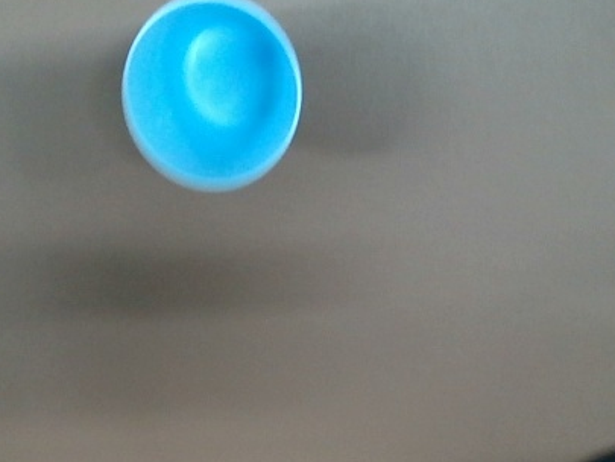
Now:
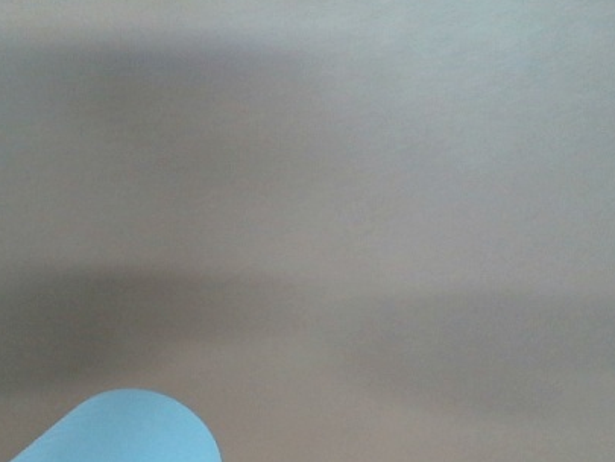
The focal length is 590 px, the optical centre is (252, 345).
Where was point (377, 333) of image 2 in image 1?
[184, 189]
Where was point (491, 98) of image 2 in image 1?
out of view
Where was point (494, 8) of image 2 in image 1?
out of view
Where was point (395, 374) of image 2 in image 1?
[211, 228]
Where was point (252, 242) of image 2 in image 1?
[52, 114]
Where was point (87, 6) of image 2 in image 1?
out of view
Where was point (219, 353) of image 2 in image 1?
[52, 227]
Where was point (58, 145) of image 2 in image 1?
out of view
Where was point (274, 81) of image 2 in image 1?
out of view
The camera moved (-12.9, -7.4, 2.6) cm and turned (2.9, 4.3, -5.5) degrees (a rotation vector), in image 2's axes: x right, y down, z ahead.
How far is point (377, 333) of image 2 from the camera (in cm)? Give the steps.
In image 1: (184, 189)
Lens distortion: small
Corrected for the turn = (184, 189) rotated by (-2.9, -4.3, 5.5) degrees = (154, 211)
Disparity in x = 154 - 377 = -223 px
Pixels from centre = 154 - 252 = -98 px
Depth = (focal length * move right - pixels from centre * move ahead) / disparity = (590 * (-12.9) - (-98) * 2.6) / (-223) = (-7611 - (-254.8)) / (-223) = -7356.2 / (-223) = 33.0 cm
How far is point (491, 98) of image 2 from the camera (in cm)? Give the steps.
In image 1: out of view, so can't triangulate
Depth ~ 27.2 cm
